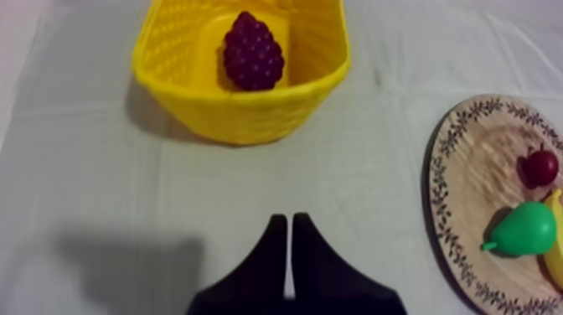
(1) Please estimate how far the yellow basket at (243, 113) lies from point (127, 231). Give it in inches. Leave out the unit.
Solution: 6.9
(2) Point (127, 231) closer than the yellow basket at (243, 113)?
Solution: no
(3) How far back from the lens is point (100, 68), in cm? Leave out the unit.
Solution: 38.1
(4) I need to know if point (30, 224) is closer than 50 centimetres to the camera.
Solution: yes
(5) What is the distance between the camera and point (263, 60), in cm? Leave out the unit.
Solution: 33.4
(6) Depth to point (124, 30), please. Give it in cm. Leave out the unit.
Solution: 40.9
